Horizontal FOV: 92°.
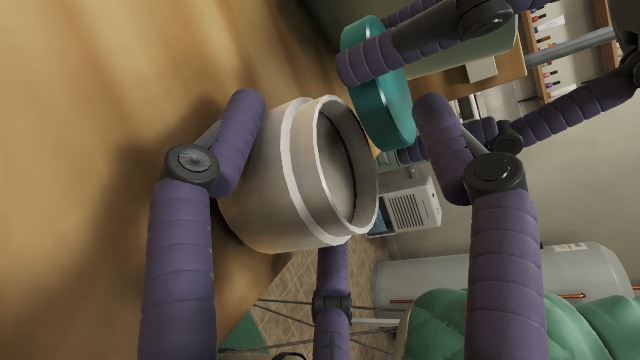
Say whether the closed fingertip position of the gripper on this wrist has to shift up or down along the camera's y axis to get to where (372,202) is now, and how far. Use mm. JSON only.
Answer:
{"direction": "down", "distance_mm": 19}

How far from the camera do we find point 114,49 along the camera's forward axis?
10.6 centimetres

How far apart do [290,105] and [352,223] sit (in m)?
0.056

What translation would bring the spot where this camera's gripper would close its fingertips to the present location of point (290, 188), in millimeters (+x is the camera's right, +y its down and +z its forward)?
(-17, 11, -28)

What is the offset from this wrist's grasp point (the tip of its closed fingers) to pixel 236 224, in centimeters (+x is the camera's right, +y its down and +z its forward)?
(-3.8, 2.5, -1.3)

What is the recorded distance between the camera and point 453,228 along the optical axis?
243.2 cm

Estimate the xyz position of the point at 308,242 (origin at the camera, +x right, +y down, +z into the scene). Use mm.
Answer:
(-4, 23, 115)

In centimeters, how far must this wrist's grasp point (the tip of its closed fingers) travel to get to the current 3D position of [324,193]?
3.3

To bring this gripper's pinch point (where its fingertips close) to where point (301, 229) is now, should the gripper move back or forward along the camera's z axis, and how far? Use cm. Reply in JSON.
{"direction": "back", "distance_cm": 2.2}

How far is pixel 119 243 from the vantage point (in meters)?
0.094

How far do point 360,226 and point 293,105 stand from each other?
54 mm

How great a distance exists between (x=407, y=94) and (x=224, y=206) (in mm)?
114

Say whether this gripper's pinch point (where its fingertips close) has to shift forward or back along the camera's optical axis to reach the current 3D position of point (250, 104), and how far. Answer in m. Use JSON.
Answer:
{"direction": "back", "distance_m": 0.019}

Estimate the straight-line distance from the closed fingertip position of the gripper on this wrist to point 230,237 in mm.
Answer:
56

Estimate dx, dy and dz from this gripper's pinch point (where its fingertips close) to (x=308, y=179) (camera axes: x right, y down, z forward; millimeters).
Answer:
(-11, 8, -29)

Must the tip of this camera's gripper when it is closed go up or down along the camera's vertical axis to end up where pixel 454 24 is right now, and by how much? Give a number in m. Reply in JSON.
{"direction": "up", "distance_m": 0.038}

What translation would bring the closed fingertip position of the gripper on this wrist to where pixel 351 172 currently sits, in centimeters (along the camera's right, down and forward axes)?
(0.9, 0.5, 2.4)

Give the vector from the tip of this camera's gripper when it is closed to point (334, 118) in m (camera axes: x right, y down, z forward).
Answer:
(0.000, -0.019, 0.010)

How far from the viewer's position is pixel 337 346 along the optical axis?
10.9 centimetres

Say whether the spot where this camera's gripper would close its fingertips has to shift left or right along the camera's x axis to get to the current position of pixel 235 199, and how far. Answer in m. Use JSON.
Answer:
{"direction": "left", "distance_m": 0.038}
